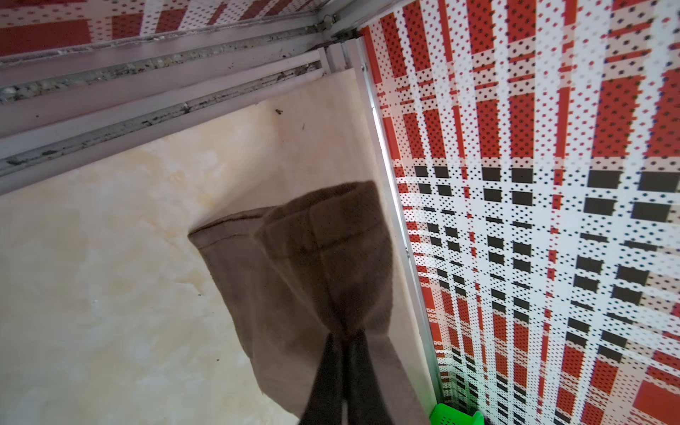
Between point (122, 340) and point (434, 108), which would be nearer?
point (122, 340)

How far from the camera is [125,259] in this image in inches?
6.87

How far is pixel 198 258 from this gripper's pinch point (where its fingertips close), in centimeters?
16.8

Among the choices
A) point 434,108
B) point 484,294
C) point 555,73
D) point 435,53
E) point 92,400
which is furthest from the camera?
point 484,294

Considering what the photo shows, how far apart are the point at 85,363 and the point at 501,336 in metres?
0.580

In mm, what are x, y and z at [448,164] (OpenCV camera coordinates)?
(154, -63, 349)

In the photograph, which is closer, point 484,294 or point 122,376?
point 122,376

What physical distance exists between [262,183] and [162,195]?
8.2cm

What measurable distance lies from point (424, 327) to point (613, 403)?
0.990 feet

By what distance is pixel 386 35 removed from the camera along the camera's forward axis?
12.18 inches

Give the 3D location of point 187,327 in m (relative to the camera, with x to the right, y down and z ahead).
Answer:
(-0.135, 0.095, 0.206)

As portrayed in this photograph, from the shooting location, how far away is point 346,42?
1.030 ft

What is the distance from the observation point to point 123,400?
0.598 ft

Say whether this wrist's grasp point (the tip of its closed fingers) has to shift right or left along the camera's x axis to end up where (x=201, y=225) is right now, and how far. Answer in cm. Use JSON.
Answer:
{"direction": "left", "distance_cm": 12.2}

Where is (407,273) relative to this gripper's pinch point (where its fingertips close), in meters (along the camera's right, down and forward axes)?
(0.122, 0.063, 0.364)

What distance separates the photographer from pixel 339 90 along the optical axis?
0.292m

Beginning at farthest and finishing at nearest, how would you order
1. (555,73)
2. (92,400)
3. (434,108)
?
(434,108) > (555,73) > (92,400)

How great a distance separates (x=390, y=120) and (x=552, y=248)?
27.5 centimetres

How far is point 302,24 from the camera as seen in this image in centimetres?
30.1

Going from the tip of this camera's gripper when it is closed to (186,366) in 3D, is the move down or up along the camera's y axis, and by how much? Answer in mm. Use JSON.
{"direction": "down", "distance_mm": 79}

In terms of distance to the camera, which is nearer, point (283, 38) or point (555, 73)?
point (555, 73)

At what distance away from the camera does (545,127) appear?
0.250 meters

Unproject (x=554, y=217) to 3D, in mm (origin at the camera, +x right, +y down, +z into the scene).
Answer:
(257, 9, 291)

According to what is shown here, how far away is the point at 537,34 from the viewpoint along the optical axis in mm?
218

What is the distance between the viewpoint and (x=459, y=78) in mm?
281

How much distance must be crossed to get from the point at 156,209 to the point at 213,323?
10.9cm

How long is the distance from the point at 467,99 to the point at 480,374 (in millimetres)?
601
